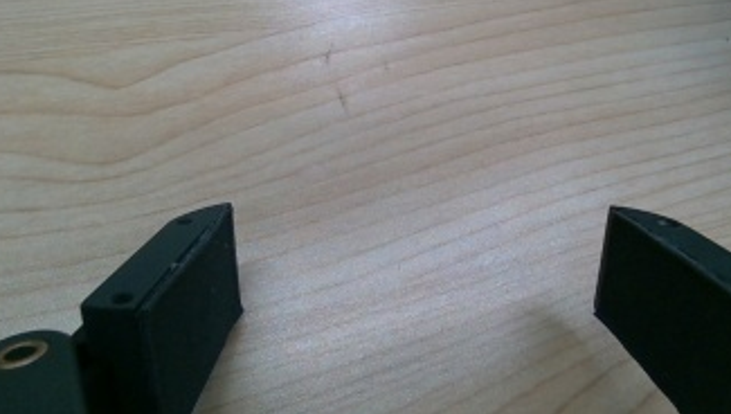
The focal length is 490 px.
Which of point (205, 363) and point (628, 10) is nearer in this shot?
point (205, 363)

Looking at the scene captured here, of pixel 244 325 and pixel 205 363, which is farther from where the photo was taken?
pixel 244 325

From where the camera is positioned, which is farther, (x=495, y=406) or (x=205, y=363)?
(x=495, y=406)

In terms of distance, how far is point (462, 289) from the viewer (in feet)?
0.362

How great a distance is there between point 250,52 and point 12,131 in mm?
64

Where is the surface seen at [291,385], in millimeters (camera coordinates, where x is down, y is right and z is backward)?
(36, -15, -98)

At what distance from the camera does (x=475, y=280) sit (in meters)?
0.112

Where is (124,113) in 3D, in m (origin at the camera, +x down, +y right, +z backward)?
(-0.024, -0.063, -0.128)

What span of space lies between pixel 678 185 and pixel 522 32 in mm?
66

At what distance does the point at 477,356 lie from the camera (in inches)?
4.04

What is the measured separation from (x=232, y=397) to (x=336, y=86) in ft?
0.278

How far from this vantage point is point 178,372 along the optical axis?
2.68 inches

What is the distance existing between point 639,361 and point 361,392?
0.168 feet

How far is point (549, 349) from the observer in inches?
4.11

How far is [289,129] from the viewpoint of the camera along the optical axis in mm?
129

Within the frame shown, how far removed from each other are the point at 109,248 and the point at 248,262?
0.102 feet

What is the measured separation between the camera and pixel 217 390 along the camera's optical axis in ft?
0.316

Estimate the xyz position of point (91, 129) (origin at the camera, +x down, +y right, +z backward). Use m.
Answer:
(-0.020, -0.070, -0.125)

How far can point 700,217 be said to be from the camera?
12.4 centimetres

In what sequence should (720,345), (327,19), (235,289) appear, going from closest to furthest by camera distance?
(720,345), (235,289), (327,19)

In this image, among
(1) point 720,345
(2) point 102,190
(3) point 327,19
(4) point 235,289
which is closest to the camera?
(1) point 720,345

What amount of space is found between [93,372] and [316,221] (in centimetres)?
6.1

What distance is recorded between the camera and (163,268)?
0.224 feet
